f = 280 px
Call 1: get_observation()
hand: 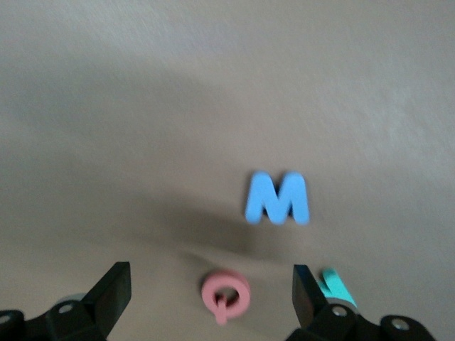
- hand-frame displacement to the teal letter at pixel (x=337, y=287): 80 millimeters right, 12 millimeters down, 12 millimeters forward
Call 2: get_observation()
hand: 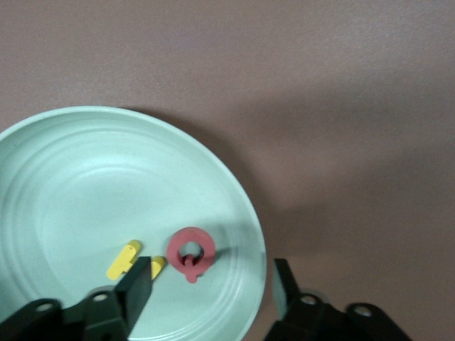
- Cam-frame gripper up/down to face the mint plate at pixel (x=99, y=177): up
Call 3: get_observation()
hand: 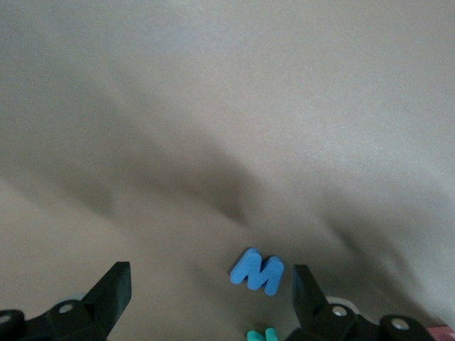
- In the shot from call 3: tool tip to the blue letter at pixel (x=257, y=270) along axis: 47 millimeters
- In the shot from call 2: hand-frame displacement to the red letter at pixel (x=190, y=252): 17 millimeters left, 4 millimeters up, 30 millimeters forward
